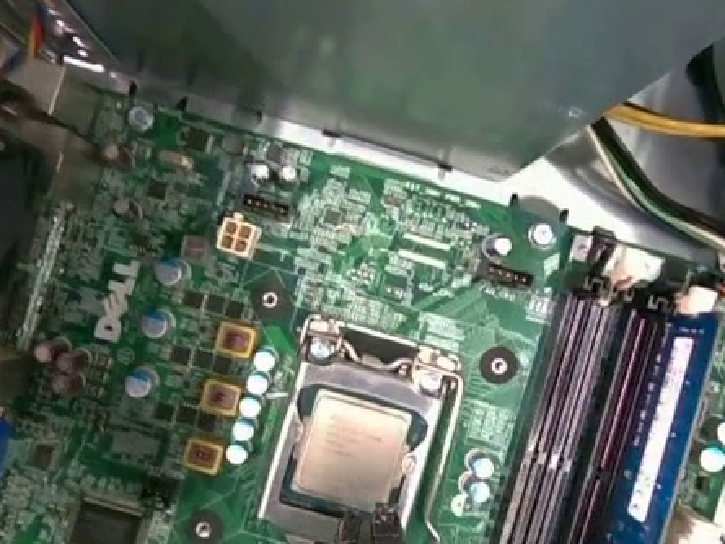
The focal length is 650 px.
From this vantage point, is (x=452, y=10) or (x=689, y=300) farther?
(x=689, y=300)

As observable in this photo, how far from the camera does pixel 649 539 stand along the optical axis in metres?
0.18

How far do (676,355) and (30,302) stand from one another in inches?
7.75

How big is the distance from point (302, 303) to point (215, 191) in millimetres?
45

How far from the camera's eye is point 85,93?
19.4 centimetres

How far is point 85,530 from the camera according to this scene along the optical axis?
19.3cm

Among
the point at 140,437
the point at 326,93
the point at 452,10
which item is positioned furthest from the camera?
the point at 140,437

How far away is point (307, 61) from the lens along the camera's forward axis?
157 mm

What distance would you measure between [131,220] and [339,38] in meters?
0.10

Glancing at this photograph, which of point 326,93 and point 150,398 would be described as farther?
point 150,398

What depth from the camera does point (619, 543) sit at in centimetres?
18.8

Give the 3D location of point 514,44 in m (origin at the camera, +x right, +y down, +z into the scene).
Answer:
(0.028, -0.042, 0.120)

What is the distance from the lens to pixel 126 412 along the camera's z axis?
198 millimetres

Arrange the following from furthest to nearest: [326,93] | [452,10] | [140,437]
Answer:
[140,437]
[326,93]
[452,10]

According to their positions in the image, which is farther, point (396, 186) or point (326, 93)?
point (396, 186)

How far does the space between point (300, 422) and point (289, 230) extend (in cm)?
6.0

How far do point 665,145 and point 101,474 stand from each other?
21.4 centimetres

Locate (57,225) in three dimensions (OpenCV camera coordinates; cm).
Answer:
(-9.6, -1.5, 20.0)

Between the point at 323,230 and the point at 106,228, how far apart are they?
69mm

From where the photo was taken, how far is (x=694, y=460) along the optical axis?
20.4 cm

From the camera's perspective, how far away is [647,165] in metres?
0.22

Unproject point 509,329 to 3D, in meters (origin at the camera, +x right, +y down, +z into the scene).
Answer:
(0.046, 0.018, 0.207)

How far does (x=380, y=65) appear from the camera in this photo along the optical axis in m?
0.15
